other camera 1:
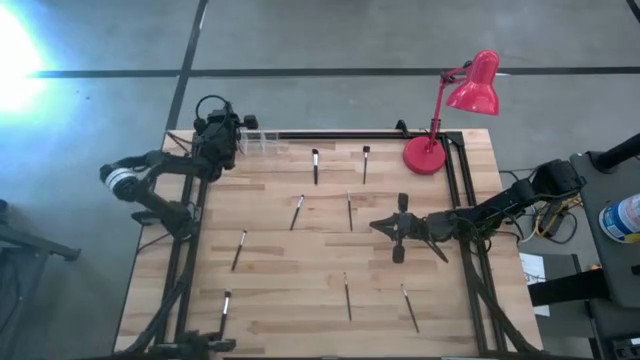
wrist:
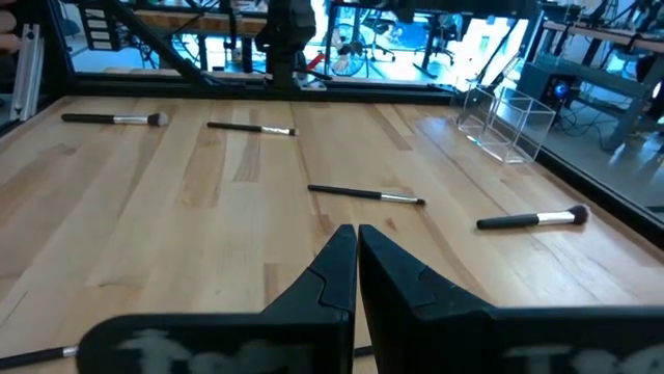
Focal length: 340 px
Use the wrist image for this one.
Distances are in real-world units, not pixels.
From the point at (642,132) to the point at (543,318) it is 12 ft.
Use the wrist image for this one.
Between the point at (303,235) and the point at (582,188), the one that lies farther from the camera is the point at (582,188).
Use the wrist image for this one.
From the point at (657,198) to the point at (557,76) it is 4 ft.
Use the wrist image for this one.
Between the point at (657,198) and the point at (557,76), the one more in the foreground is the point at (657,198).
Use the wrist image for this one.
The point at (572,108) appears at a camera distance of 11 ft.
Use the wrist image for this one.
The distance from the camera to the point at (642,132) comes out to 9 ft.
